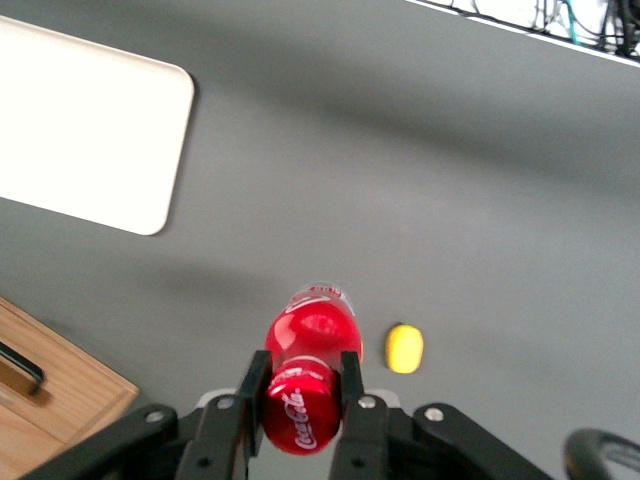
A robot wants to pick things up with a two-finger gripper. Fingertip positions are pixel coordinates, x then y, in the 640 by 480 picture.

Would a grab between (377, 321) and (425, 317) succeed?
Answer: No

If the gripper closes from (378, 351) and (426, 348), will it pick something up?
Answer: Yes

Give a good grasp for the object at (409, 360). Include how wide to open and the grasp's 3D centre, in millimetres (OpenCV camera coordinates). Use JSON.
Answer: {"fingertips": [[380, 343], [424, 345]], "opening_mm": 72, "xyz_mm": [128, 172, 633]}

